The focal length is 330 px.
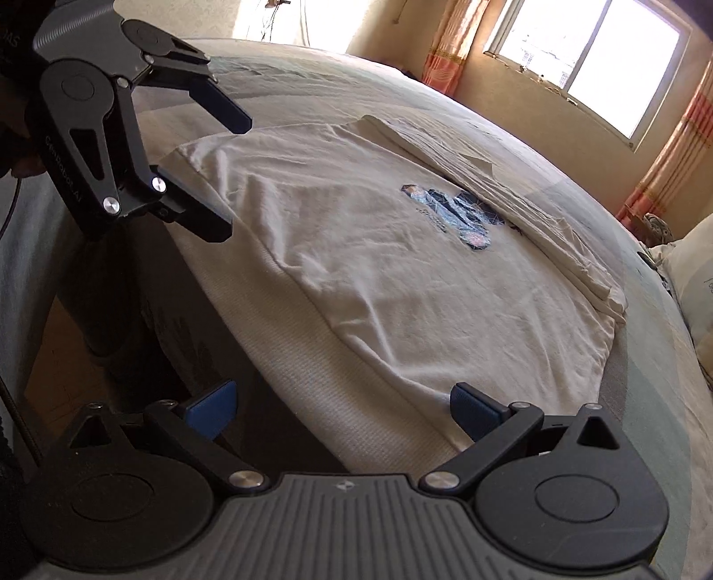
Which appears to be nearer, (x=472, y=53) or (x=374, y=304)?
(x=374, y=304)

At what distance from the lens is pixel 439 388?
0.162 m

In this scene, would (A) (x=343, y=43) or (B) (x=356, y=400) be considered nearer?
(B) (x=356, y=400)

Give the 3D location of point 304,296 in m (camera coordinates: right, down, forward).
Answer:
(-0.022, -0.006, 0.175)

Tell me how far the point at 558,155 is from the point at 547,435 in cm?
265.4

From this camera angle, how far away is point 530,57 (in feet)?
5.718

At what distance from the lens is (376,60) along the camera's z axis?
86.49 inches

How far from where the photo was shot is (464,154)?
0.543 m

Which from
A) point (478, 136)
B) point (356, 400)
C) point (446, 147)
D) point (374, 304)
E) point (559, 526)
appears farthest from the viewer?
point (478, 136)

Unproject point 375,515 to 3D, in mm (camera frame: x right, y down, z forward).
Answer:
(5, 35, 47)

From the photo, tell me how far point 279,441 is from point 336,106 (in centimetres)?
50.1

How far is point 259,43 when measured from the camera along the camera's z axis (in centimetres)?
95.3

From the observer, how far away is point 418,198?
0.303m

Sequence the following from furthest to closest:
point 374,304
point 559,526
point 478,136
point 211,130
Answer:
point 478,136 > point 211,130 > point 374,304 > point 559,526

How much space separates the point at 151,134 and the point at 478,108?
8.773ft

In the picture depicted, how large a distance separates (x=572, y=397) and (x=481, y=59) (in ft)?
9.329

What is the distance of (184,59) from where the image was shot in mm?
158

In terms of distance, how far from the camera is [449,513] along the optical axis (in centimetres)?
4.6

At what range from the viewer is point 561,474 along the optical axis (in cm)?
5.0

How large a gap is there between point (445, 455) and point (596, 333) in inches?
9.31

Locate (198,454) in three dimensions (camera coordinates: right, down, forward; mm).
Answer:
(-32, 32, 62)

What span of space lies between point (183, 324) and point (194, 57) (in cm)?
18.7

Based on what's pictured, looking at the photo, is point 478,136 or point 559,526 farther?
point 478,136
